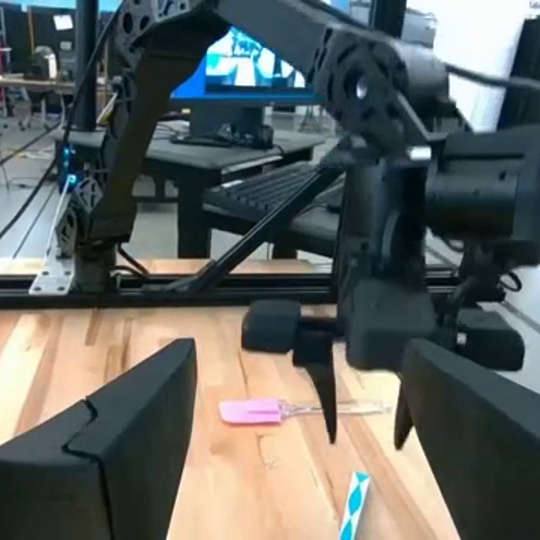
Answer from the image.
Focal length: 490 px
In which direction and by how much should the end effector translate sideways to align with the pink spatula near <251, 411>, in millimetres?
18 millimetres to the left

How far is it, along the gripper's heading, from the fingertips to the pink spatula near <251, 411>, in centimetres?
around 31.2 centimetres

